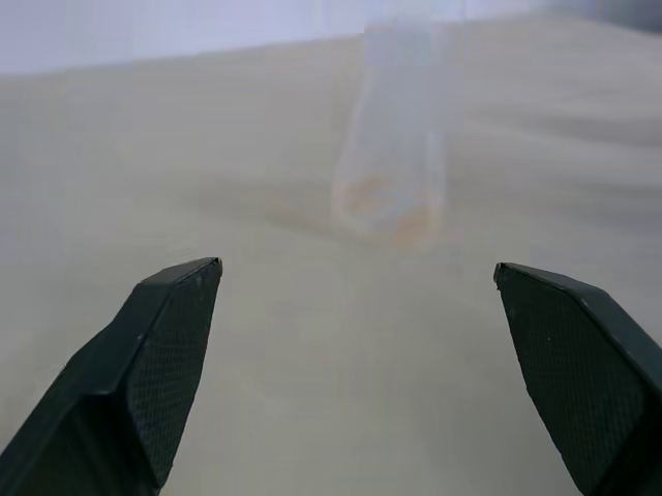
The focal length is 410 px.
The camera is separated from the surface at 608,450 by 0.062 m.
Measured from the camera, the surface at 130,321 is 0.065 m away.
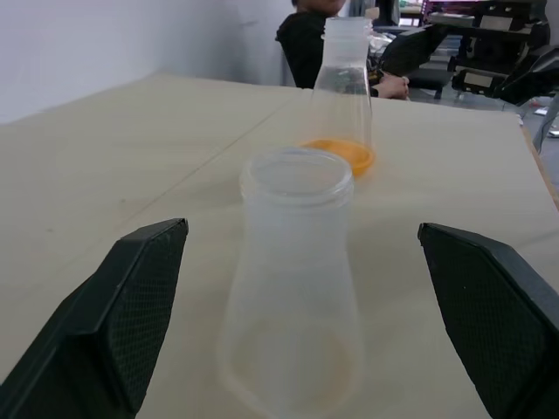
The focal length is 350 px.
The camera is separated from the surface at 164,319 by 0.082 m.
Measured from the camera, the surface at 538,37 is 0.209 m away.
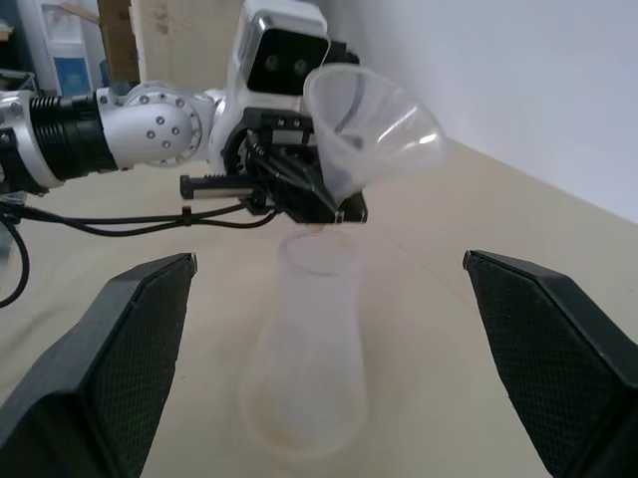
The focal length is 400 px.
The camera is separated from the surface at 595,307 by 0.067 m.
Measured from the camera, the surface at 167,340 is 0.082 m away.
